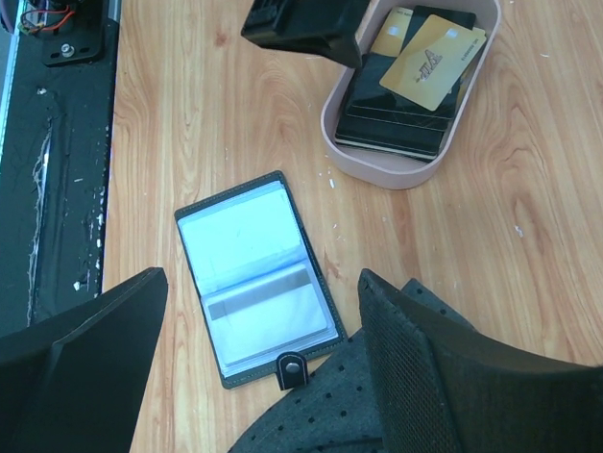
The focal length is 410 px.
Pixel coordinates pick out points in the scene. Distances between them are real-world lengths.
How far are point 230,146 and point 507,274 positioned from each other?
256 millimetres

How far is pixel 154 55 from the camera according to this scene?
1.390 ft

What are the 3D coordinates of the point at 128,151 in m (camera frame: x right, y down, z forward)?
(-0.170, -0.073, 0.393)

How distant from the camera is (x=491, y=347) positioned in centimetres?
8.3

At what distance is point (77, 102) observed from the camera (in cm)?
41.5

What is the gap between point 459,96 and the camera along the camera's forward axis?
14.18 inches

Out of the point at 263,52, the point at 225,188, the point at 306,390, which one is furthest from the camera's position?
the point at 263,52

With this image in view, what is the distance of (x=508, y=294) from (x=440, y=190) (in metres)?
0.095

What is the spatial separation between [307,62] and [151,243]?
0.746 ft

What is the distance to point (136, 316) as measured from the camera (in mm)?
119

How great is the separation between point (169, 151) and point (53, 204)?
0.410 feet

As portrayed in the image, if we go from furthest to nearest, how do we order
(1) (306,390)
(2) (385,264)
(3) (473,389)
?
(2) (385,264), (1) (306,390), (3) (473,389)

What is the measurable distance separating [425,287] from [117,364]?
0.821 feet

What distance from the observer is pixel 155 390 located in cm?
32.6

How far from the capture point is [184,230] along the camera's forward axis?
1.162 ft

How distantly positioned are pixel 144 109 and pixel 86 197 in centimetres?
10.5

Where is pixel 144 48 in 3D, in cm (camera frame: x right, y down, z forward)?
(-16.8, -19.0, 42.8)

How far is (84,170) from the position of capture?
39.2 centimetres

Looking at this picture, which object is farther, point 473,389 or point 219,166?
point 219,166

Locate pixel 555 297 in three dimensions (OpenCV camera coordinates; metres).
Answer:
(0.188, 0.053, 0.318)

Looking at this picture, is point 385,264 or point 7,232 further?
point 7,232

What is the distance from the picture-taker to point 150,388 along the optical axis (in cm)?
32.7

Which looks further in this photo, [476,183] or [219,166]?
[219,166]
